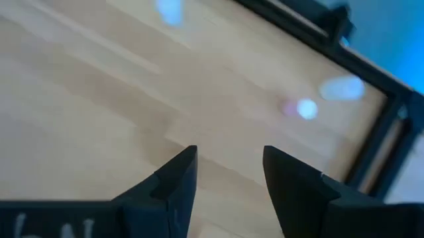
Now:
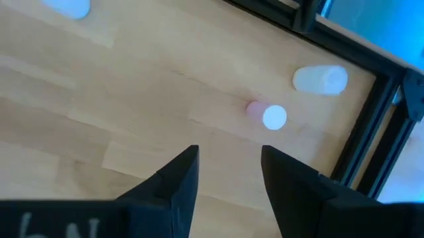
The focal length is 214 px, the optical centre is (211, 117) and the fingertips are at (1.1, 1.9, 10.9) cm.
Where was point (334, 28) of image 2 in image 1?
[353, 53]
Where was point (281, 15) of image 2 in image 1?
[316, 41]
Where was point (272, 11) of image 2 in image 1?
[310, 37]
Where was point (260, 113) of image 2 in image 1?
[291, 111]
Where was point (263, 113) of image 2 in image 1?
[294, 111]
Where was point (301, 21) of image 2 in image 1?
[329, 46]
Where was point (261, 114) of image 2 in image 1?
[292, 112]
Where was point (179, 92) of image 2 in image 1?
[232, 87]
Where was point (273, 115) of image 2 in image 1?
[302, 114]
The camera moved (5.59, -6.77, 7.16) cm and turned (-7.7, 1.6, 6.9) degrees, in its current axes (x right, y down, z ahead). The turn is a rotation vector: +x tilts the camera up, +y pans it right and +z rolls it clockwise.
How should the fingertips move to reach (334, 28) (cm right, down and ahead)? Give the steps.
Same point in image 1: (353, 53)
Lens distortion: small
Corrected for the turn = (353, 53) rotated by (7.7, -1.6, -6.9) degrees = (342, 4)
Disparity in y = 4 - 28 = -24 px
Pixels from centre = 4 - 117 = -113 px
Depth = (focal length × move down - pixels from centre × move ahead) / disparity = (214 × (-6.77) - (-113) × 7.16) / (-24) = (-1448.78 - (-809.08)) / (-24) = -639.7 / (-24) = 26.7 cm
Right of the camera ≈ 15.6 cm
Down from the camera ≈ -11.2 cm
Offset = (right, down, depth) - fingertips = (15.6, -11.2, 26.7) - (1.1, 1.9, 10.9) = (14.5, -13.1, 15.8) cm
Between the fingers? no
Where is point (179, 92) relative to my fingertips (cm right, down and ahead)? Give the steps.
Same point in image 1: (232, 87)
Lens distortion: small
Corrected for the turn = (232, 87) rotated by (7.7, -1.6, -6.9) degrees = (221, 55)
Disparity in x = 221 - 179 = 42 px
Pixels from centre = 221 - 211 = 10 px
Depth = (focal length × move right - pixels from centre × move ahead) / disparity = (214 × 5.59 - 10 × 7.16) / 42 = (1196.26 - 71.6) / 42 = 1124.66 / 42 = 26.8 cm
Right of the camera = (x - centre x) × depth / focal length = (179 - 211) × 26.8 / 214 = -4.0 cm
Down from the camera = (y - centre y) × depth / focal length = (92 - 117) × 26.8 / 214 = -3.1 cm
Offset = (right, down, depth) - fingertips = (-4.0, -3.1, 26.8) - (1.1, 1.9, 10.9) = (-5.1, -5.0, 15.9) cm
Between the fingers? no
